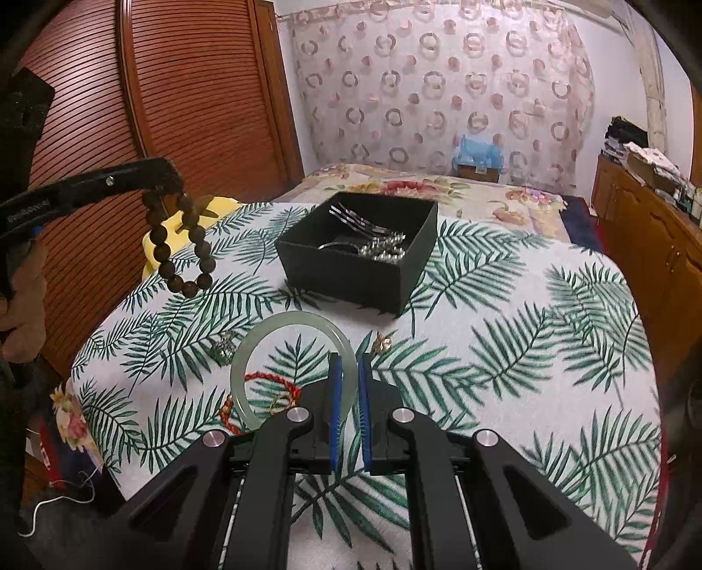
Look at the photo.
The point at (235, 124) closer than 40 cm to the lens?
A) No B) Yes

A)

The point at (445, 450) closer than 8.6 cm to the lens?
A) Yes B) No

A)

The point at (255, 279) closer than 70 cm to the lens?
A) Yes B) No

A)

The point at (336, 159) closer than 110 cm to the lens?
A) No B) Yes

A)

